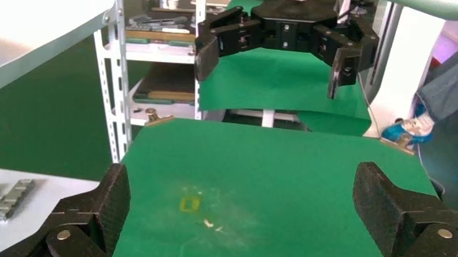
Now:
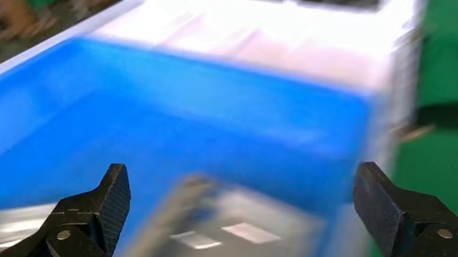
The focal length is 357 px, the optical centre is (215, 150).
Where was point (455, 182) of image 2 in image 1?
[181, 156]
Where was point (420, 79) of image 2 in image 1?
[203, 90]
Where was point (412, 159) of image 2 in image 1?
[153, 140]
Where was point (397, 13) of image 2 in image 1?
out of view
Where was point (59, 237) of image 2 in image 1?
on the gripper
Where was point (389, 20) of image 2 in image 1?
out of view
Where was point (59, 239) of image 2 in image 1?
on the gripper
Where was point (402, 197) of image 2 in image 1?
on the gripper
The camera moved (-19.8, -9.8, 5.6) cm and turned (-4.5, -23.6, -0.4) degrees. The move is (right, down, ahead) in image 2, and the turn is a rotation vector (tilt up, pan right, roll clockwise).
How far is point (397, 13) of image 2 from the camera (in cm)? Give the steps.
Match in image 1: out of view, so can't triangulate
Depth by eye: about 49.7 cm
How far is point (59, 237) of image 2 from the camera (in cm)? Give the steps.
Match in image 1: it moves with the camera, so can't triangulate
Depth by eye: about 10.6 cm
